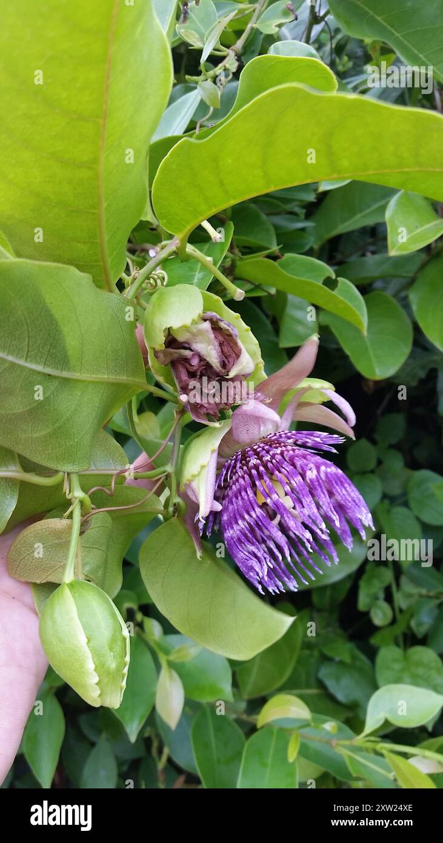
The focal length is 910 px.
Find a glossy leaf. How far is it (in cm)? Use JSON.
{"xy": [205, 597], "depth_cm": 31.1}
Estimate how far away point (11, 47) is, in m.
0.238
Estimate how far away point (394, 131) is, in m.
0.246
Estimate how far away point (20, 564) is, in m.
0.302
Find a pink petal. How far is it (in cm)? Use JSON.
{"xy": [289, 373], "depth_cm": 29.5}
